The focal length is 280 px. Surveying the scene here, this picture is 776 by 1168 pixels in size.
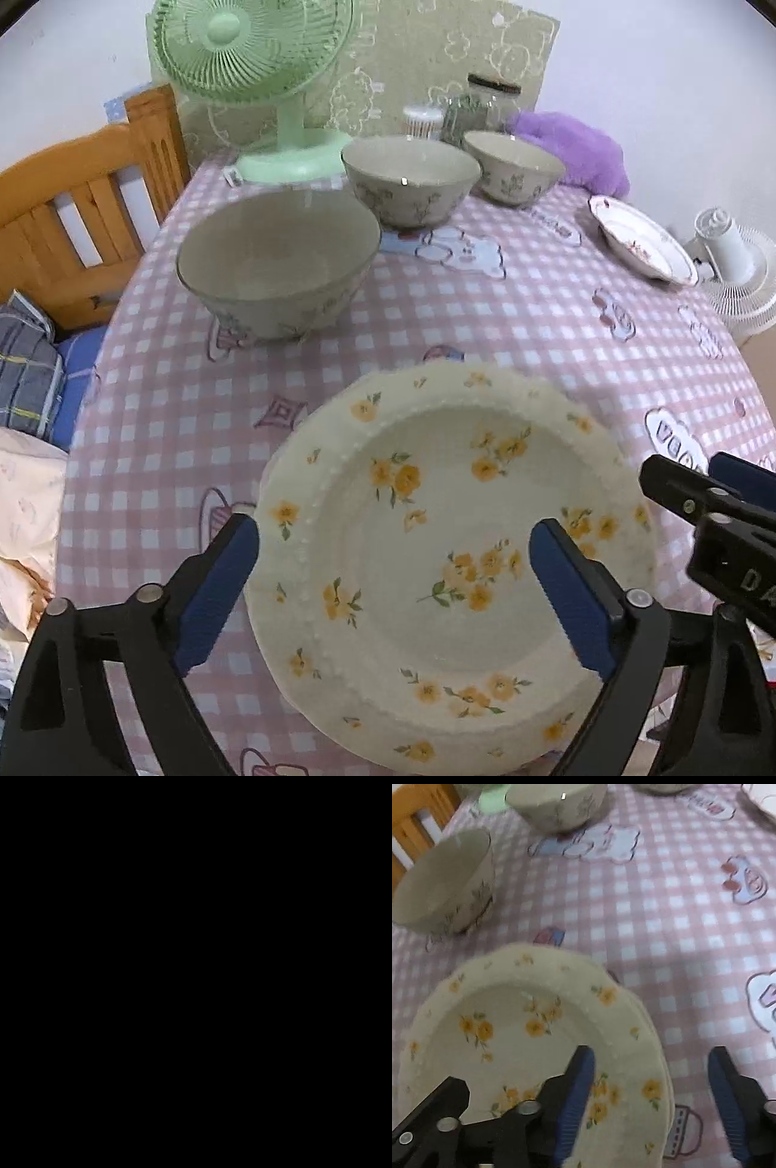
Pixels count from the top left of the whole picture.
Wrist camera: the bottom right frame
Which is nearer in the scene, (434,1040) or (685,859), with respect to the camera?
(434,1040)

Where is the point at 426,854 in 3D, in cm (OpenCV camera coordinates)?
(-19.1, -13.7, 27.1)

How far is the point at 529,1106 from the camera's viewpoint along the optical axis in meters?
0.08

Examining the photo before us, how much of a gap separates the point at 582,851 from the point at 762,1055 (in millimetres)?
274

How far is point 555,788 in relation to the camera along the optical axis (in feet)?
1.03

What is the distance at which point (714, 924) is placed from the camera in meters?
0.22

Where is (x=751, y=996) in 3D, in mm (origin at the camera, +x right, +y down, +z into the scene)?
(127, 16, 187)

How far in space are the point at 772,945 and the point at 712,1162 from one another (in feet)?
0.59

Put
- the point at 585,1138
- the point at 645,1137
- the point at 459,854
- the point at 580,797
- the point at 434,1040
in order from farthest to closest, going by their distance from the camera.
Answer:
the point at 459,854 → the point at 580,797 → the point at 434,1040 → the point at 585,1138 → the point at 645,1137

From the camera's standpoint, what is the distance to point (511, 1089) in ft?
0.63

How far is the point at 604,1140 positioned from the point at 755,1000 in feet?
0.49

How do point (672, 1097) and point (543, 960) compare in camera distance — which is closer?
point (672, 1097)

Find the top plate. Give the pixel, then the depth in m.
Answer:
[525, 1034], 0.202 m

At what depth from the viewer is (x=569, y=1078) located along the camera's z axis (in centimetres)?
9.6

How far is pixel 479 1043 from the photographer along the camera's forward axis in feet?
0.68

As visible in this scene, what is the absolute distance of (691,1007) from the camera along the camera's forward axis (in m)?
0.20

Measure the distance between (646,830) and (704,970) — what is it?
192 mm

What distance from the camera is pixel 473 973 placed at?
0.21 m
